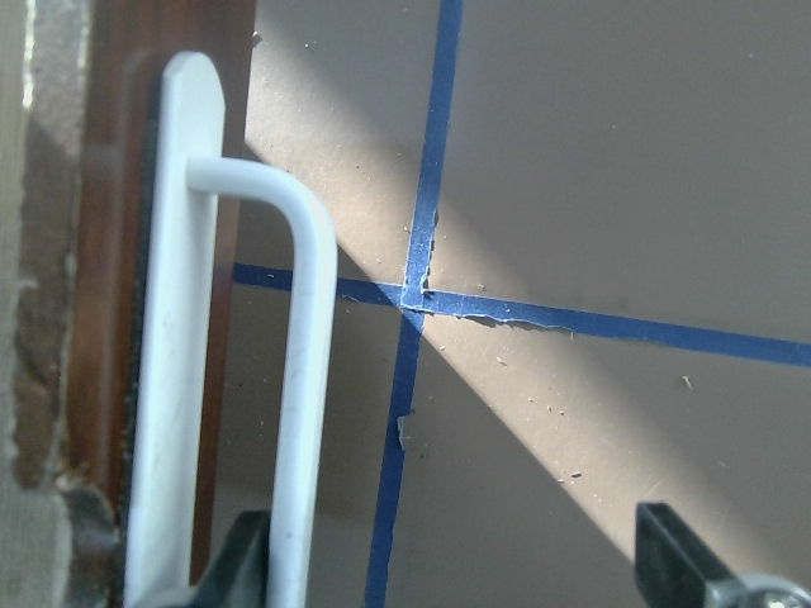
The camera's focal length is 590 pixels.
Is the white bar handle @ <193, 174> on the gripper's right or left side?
left

